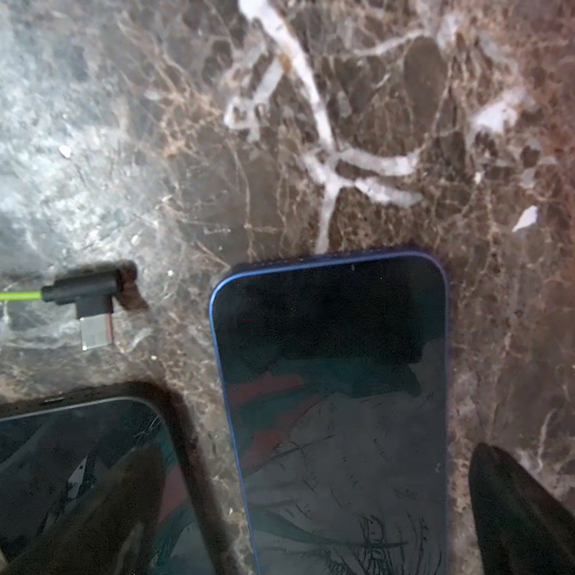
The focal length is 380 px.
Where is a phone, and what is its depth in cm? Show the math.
Pixel: (329, 331)
Opposite edges: (228, 415), (446, 415)
Span in the image = 446 - 228 = 218 px
Real span ≈ 7.1 cm
Depth = focal length * real span / span in the image = 380 * 7.1 / 218 = 12.4 cm
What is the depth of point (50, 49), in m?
0.095
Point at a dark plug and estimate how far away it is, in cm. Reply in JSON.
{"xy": [90, 291], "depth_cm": 10.6}
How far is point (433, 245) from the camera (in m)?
0.115
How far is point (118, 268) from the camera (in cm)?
11.2
